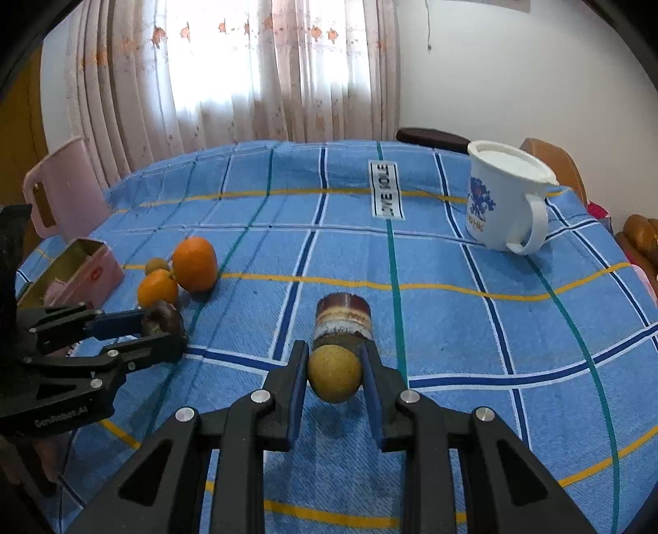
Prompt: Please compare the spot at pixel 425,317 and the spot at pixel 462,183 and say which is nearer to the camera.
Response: The spot at pixel 425,317 is nearer.

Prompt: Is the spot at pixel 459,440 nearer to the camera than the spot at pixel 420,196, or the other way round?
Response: The spot at pixel 459,440 is the nearer one.

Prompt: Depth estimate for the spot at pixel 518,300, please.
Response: It's 6.8 inches away.

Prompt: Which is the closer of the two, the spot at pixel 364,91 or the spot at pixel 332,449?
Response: The spot at pixel 332,449 is the nearer one.

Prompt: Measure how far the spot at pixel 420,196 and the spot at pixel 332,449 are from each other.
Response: It's about 11.2 inches.

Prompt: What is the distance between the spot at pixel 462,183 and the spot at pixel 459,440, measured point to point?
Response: Approximately 12.2 inches.

